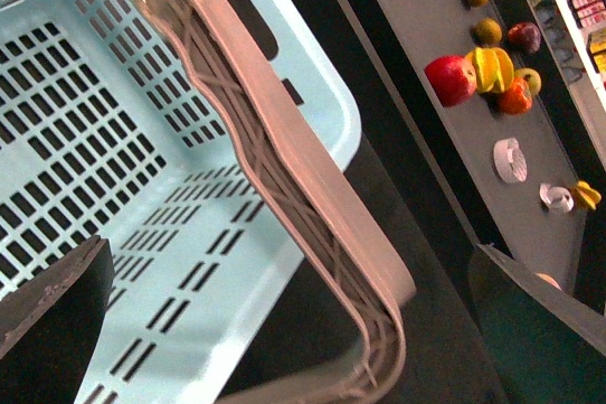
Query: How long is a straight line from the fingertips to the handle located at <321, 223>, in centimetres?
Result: It's 2.8 centimetres.
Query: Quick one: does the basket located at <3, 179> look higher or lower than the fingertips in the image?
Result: In the image, the basket located at <3, 179> appears higher than the fingertips.
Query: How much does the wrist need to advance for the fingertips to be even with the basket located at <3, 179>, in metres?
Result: 0.225 metres in the pointing direction.
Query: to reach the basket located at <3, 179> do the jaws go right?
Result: no
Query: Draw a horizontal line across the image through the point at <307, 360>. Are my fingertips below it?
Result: No.
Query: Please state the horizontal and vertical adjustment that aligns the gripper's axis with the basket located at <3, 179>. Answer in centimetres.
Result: Go 20.5 centimetres to the left and 11.5 centimetres down.
